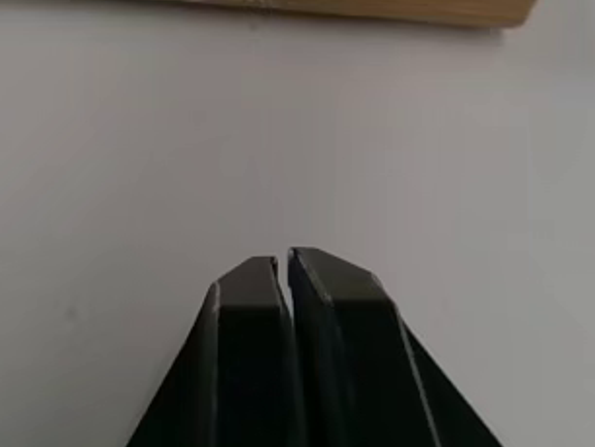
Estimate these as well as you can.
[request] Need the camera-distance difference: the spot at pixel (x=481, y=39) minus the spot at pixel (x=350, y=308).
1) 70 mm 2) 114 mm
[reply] 1
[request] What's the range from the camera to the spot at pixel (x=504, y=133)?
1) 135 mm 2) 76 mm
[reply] 1
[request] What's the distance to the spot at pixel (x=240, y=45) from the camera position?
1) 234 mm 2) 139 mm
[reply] 2
